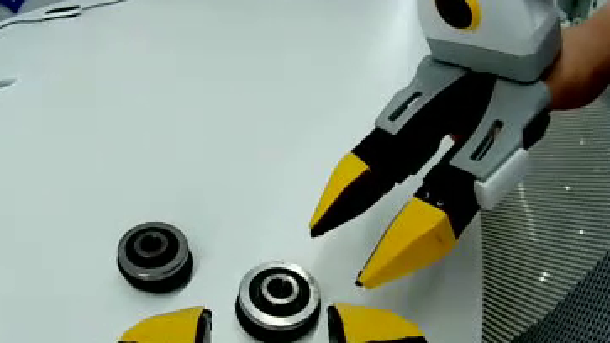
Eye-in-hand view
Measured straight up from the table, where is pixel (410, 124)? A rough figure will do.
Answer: about 88 mm
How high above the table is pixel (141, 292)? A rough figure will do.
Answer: about 0 mm
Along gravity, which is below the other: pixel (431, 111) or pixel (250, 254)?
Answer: pixel (250, 254)
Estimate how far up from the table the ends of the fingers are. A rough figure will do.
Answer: about 62 mm
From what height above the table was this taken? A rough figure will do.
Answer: about 173 mm
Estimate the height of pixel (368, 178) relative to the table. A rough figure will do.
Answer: about 63 mm
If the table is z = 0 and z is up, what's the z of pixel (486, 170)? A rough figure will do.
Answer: about 95 mm
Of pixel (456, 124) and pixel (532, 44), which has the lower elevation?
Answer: pixel (456, 124)
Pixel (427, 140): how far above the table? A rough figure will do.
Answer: about 77 mm
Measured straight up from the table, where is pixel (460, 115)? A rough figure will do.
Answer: about 94 mm
